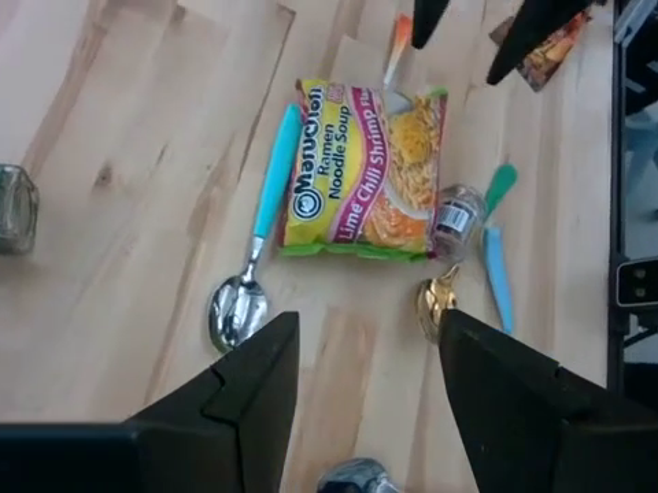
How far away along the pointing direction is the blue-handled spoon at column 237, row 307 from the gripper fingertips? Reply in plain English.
The along-axis distance from the fingertips to the blue-handled spoon at column 237, row 307 works out to 15.7 cm.
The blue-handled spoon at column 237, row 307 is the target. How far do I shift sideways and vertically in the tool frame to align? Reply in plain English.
Aligning the claw with the blue-handled spoon at column 237, row 307 in the end effector's frame takes 7.0 cm to the left and 7.5 cm down.
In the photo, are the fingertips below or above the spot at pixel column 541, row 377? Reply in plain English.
The fingertips appear above the spot at pixel column 541, row 377 in the photo.
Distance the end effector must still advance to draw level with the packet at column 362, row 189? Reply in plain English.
Depth-wise, along the approach, the packet at column 362, row 189 lies in front of the fingers by 20.7 cm.
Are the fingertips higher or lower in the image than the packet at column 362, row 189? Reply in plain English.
The fingertips are lower in the image.
